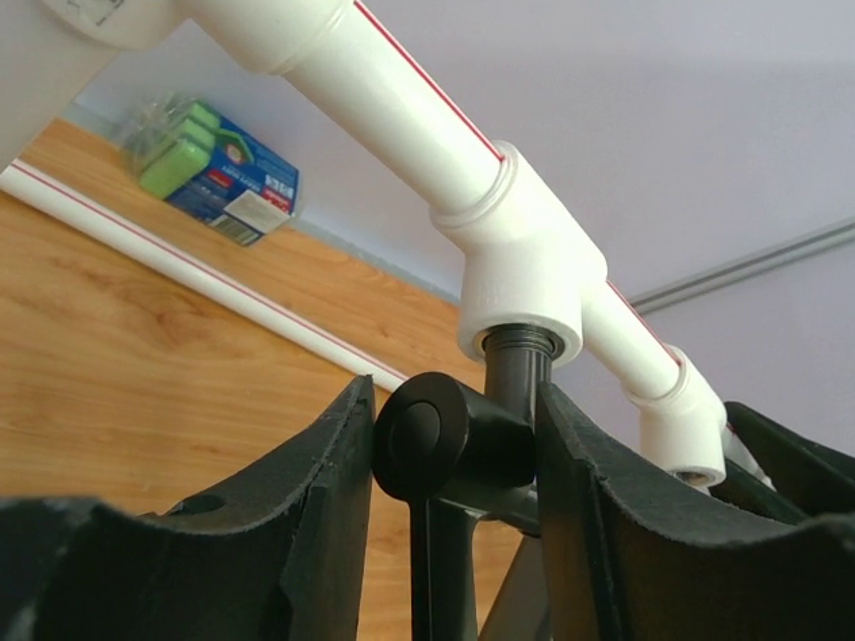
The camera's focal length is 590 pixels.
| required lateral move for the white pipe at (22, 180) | left |
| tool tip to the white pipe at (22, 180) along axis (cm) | 26 |
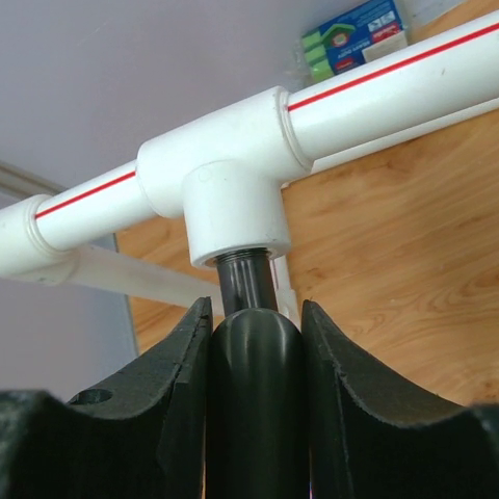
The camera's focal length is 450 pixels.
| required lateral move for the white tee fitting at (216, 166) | left |
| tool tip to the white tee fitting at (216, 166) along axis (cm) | 4 |
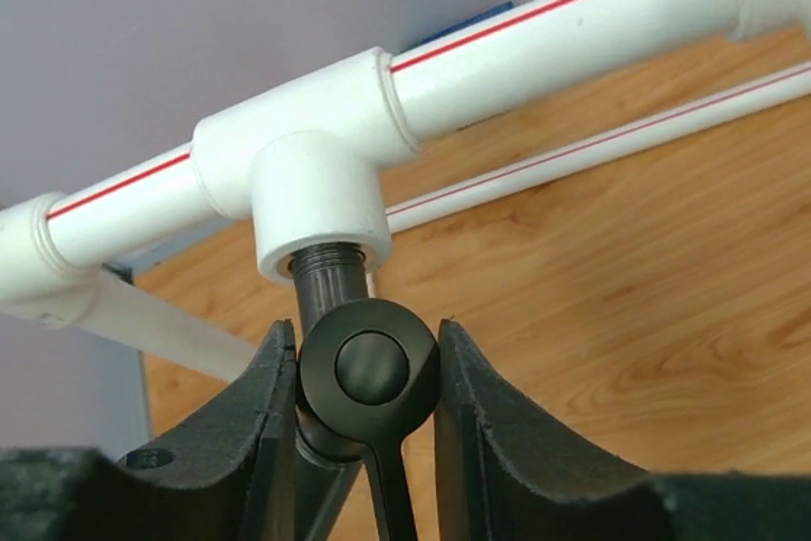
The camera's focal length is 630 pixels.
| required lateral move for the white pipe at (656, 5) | right |
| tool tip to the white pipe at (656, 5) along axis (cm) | 7 |
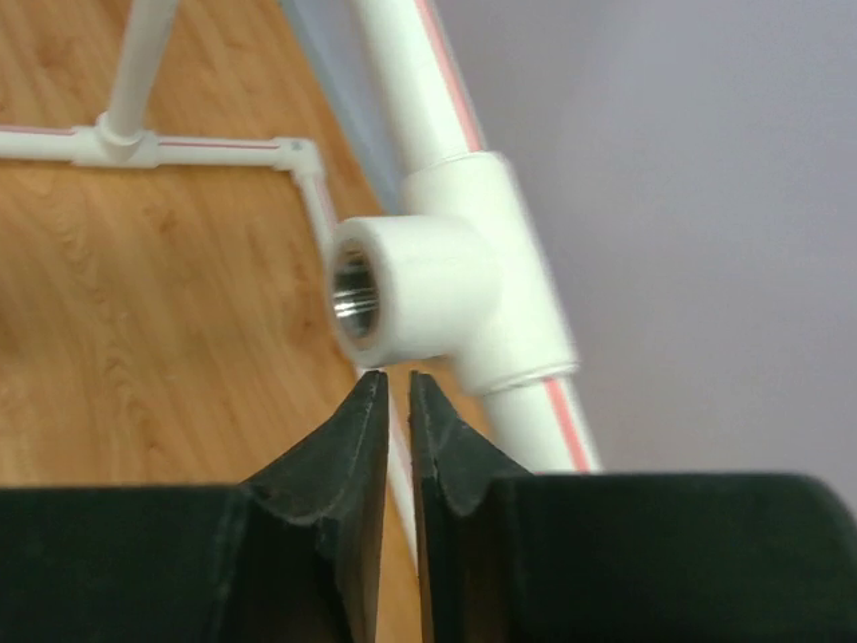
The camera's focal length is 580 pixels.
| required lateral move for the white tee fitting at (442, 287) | right |
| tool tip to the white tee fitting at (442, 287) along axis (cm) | 1 |
